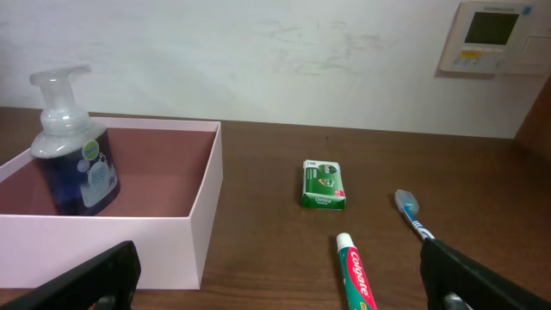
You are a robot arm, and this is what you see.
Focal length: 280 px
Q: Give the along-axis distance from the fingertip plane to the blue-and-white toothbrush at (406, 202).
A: ~248 mm.
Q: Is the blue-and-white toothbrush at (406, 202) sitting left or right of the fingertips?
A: Right.
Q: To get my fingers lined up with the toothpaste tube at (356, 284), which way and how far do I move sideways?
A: 77 mm to the right.
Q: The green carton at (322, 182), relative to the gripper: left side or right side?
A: Right.
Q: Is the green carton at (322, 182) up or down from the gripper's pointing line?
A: Down.
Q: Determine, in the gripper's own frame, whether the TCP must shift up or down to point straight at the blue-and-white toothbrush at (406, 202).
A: Down.
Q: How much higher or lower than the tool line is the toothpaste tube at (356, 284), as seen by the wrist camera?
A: 146 mm down.
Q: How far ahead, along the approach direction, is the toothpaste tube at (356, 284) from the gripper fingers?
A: ~113 mm.
